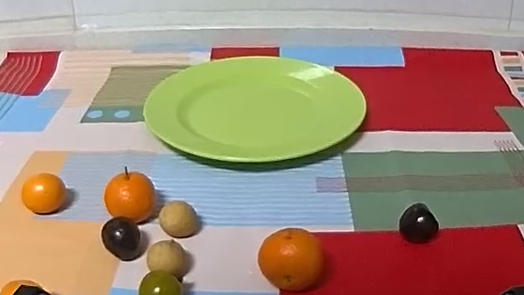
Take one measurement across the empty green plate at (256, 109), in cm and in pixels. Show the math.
Actual size ≈ 21.9 cm
Edges: (143, 110), (367, 110)
Size in pixels = 367 - 143 = 224 px
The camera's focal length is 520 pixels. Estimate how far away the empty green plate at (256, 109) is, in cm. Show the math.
Depth = focal length * actual size / size in pixels = 520 * 21.9 / 224 = 50.8 cm
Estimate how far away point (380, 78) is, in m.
0.602
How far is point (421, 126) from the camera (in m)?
0.514
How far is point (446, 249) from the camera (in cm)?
35.8
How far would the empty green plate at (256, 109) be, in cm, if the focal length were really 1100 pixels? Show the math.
Depth = focal length * actual size / size in pixels = 1100 * 21.9 / 224 = 107.5 cm
